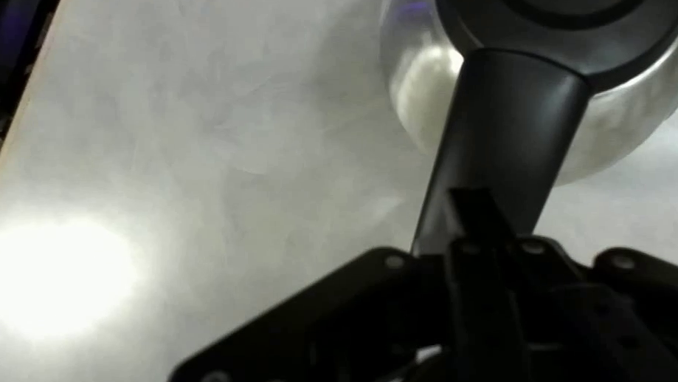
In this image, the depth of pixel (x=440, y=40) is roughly 19.2 cm.
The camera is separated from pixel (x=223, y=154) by 43.8 cm.
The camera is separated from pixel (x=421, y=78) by 21.9 cm.
